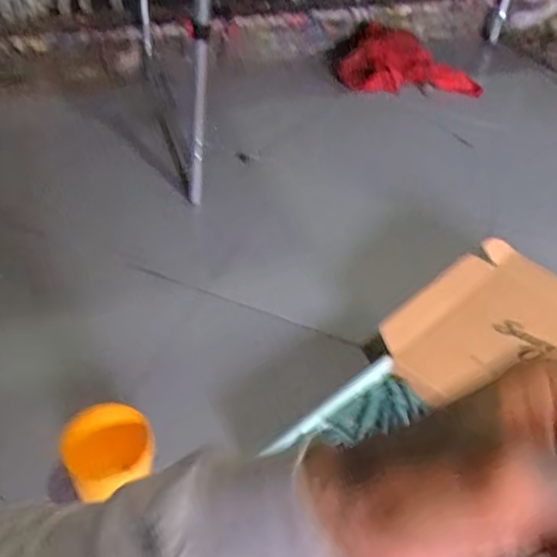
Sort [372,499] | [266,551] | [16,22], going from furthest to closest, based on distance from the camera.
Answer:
[16,22] → [266,551] → [372,499]

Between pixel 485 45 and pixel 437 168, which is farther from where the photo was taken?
pixel 485 45

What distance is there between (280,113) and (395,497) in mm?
1206

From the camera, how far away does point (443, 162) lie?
1499 millimetres

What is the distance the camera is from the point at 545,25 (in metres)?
1.66

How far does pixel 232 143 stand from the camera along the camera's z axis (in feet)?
4.26

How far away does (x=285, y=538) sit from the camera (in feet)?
0.70

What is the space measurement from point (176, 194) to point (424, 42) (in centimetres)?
86.8

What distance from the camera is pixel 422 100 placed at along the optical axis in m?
1.43

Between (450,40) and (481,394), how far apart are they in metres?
1.61

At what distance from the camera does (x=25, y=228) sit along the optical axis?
98.2 centimetres

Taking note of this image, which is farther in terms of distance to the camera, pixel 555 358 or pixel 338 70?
pixel 338 70

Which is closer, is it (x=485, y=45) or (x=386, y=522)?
(x=386, y=522)

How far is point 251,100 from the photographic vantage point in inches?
49.43

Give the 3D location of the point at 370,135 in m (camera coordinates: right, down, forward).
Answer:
(0.223, -0.345, 1.437)

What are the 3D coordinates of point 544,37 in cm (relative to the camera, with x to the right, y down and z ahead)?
(74.7, -67.7, 167.2)

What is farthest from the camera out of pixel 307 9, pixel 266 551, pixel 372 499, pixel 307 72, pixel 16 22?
pixel 307 9

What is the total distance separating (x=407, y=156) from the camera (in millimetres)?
1484

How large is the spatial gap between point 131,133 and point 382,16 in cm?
86.7

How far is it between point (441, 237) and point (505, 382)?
4.569 ft

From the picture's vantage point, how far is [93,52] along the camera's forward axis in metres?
1.32

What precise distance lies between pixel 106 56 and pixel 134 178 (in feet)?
1.55

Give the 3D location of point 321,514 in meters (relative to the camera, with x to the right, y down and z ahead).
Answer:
(0.015, 0.081, 0.205)
